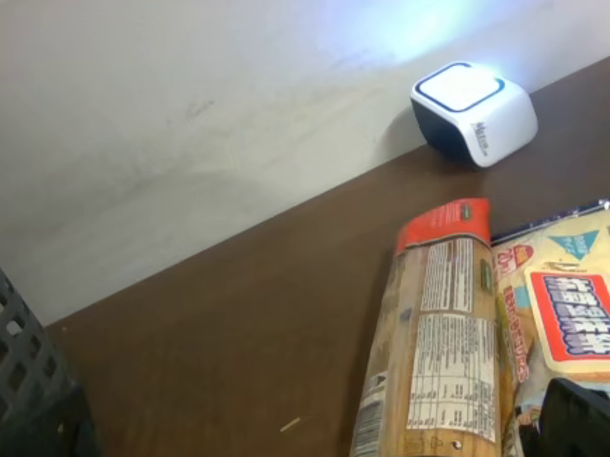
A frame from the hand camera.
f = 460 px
**Question:** Find the true width of the small rounded scanner. [cm] Tell me briefly.
**Answer:** Probably around 11.5 cm.

**Question:** What's the depth to the small rounded scanner? [cm] Tell me briefly.
**Answer:** I'd estimate 47.9 cm.

